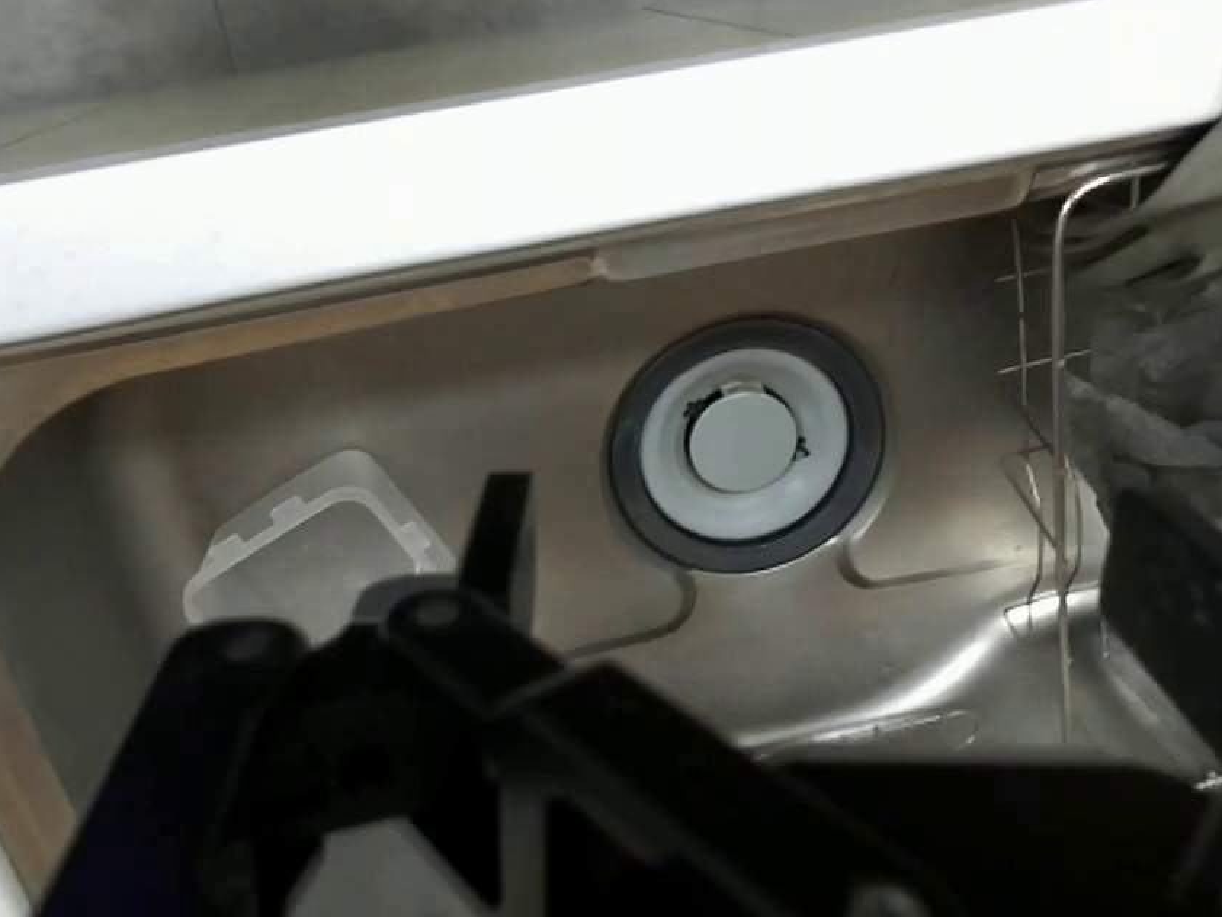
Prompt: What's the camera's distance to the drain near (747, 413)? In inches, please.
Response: The range from the camera to the drain near (747, 413) is 28.2 in.

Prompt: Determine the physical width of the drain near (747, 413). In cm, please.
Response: The drain near (747, 413) measures 19.1 cm across.

